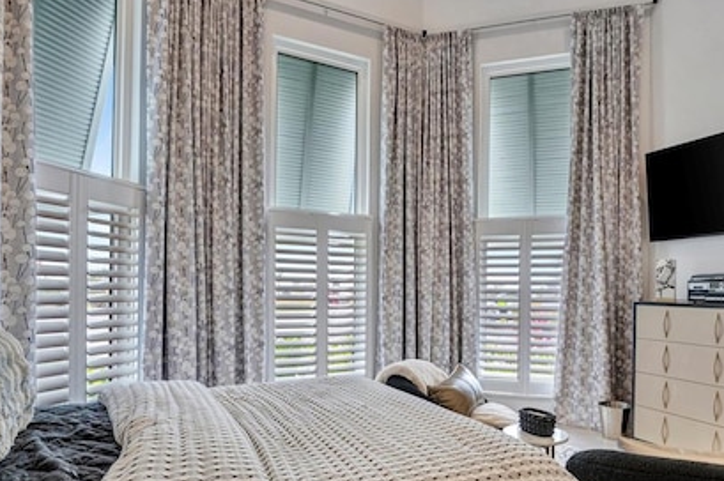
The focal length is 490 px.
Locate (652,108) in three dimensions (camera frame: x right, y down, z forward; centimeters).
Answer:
(227, -102, 378)

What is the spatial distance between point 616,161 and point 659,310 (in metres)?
1.23

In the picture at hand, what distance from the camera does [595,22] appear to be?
3.88 meters

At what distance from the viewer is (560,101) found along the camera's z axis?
4139mm

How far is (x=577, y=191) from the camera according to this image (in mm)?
3824

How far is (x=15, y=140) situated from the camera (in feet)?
7.49

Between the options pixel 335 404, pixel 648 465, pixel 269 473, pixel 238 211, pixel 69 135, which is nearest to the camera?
pixel 269 473

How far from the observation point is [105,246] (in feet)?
9.16

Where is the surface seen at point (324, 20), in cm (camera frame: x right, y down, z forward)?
(-27, -172, 410)

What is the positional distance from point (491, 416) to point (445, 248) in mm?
1923

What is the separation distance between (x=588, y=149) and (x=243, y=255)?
2756 millimetres

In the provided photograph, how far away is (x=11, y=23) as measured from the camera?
232cm

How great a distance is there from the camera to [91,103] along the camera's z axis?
2.94m

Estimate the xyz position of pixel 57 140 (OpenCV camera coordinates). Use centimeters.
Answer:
(-155, -50, 271)

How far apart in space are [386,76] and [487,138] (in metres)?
1.01

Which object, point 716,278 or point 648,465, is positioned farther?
point 716,278

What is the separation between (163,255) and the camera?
3.06 metres

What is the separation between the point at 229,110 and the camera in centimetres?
345

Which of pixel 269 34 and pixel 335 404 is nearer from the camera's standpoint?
pixel 335 404

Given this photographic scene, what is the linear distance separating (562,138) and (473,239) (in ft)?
3.67

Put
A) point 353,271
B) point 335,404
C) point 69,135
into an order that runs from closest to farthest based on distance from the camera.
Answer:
point 335,404, point 69,135, point 353,271

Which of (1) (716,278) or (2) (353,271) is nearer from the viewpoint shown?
(1) (716,278)

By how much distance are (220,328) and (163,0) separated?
201cm
